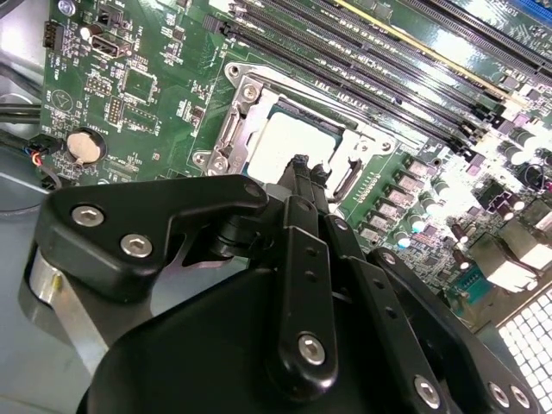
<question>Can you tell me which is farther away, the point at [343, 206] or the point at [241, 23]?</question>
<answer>point at [343, 206]</answer>
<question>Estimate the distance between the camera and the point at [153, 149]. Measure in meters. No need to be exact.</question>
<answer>0.21</answer>
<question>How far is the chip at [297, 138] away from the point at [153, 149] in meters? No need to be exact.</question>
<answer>0.09</answer>
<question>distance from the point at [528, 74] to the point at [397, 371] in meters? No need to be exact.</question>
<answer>0.17</answer>
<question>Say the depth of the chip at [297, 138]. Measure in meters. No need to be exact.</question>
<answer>0.19</answer>
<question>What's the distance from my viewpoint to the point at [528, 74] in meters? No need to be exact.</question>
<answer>0.16</answer>
